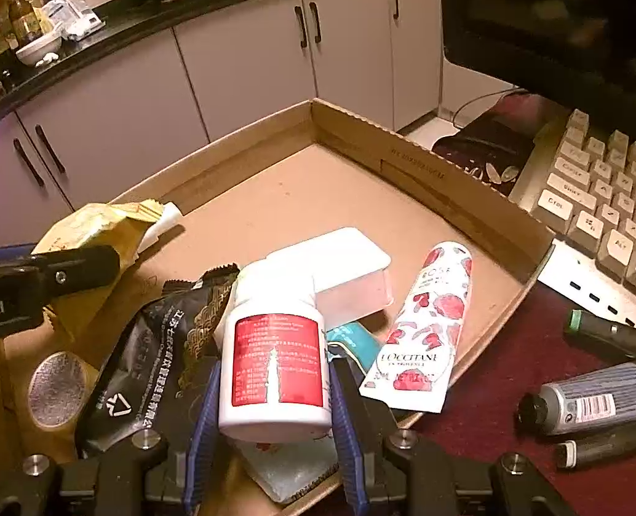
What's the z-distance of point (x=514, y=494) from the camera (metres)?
0.060

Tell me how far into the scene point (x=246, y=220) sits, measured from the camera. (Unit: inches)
9.5

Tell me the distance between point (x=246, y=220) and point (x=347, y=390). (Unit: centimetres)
16.4

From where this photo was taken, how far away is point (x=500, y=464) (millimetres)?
69

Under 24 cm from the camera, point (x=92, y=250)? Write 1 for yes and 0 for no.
1

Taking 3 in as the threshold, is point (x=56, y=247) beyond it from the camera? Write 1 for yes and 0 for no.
1

